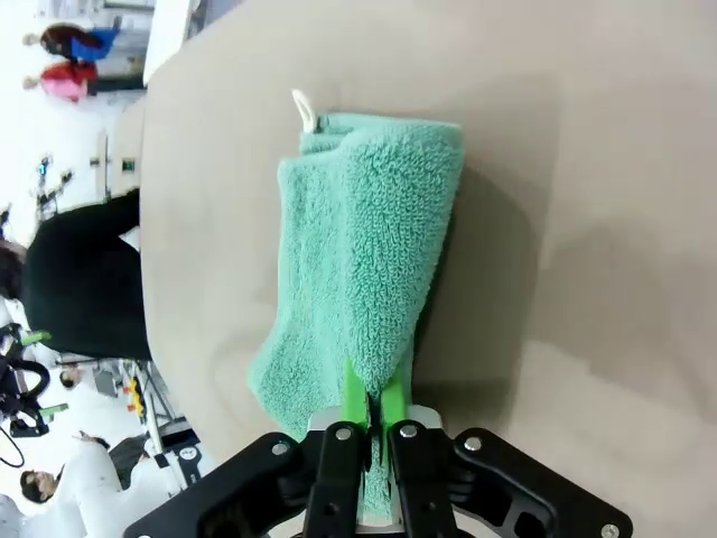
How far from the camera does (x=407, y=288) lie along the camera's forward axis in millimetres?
136

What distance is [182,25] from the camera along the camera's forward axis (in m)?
0.89

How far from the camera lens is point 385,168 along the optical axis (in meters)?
0.13

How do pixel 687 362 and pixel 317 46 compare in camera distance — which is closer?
pixel 687 362

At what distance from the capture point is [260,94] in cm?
30.6

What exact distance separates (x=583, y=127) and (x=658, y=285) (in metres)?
0.06

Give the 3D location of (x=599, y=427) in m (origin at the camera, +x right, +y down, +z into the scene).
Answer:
(0.095, 0.061, 0.135)

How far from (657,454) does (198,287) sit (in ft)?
1.57

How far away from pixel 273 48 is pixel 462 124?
19.6 centimetres

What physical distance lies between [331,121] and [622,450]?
0.21 m

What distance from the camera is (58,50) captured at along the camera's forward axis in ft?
8.47

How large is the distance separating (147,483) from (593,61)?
88.7 cm

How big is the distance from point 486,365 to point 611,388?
0.06 meters

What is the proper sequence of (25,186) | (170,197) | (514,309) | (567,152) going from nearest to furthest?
1. (567,152)
2. (514,309)
3. (170,197)
4. (25,186)

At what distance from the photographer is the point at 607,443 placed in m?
0.13

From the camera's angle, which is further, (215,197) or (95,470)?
(95,470)

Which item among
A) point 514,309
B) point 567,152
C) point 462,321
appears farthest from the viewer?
point 462,321

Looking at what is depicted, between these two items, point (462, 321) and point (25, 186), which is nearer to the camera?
point (462, 321)

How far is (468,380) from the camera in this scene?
0.18m

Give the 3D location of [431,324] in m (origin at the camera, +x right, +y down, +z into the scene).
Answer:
(0.035, 0.025, 0.198)

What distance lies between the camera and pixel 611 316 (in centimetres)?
13.0

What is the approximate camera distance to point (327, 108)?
241mm

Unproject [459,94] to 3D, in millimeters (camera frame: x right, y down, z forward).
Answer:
(44, -80, 167)
